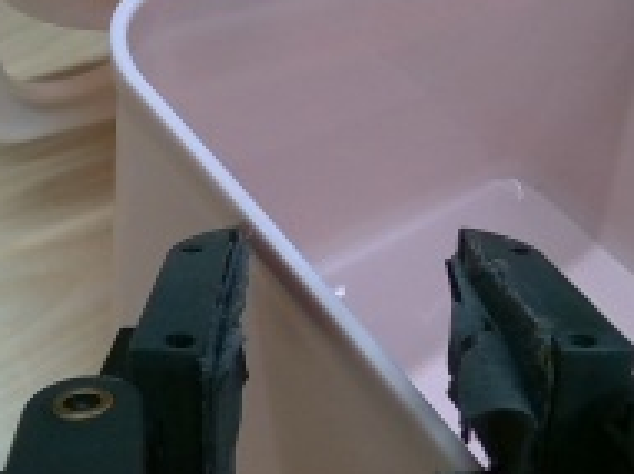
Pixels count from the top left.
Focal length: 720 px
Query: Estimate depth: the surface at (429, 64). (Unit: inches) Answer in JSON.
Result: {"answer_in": 8.8}
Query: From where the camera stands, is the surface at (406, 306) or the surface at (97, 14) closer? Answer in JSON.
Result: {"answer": "surface at (97, 14)"}
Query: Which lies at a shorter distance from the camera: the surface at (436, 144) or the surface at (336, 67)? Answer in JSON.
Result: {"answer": "surface at (336, 67)"}
